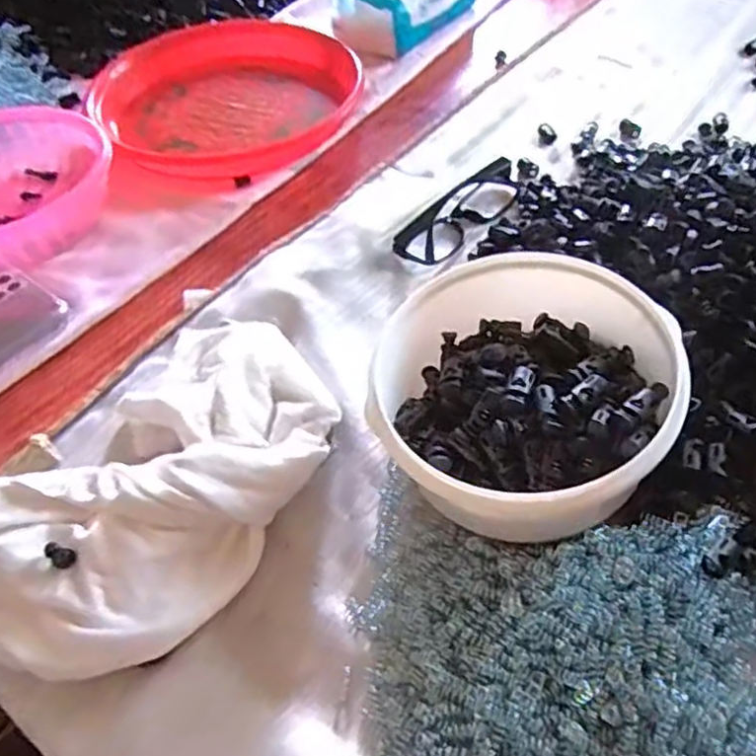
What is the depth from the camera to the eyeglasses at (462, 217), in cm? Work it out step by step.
Opposite edges: (393, 252), (511, 162)
Physical size across the view: about 12.0 cm
Apparent size = sqrt((511 - 393)^2 + (252 - 162)^2) = 148 px
Focal length: about 660 px
Depth = focal length * physical size / apparent size = 660 * 12.0 / 148 = 53.5 cm
